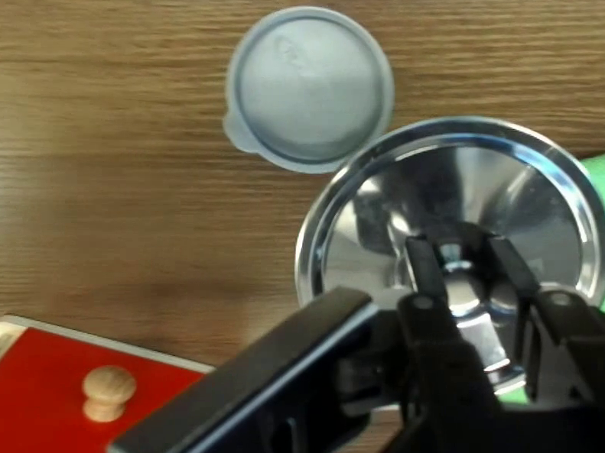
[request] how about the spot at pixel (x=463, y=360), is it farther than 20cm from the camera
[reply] no
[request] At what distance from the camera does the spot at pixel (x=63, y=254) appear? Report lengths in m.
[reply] about 0.328m
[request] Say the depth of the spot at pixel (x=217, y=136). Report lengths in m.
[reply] about 0.296m
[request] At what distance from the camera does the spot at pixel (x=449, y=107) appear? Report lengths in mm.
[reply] about 282mm
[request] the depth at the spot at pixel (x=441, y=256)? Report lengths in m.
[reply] about 0.165m
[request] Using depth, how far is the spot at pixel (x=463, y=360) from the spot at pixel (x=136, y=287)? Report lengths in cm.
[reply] about 26.6cm
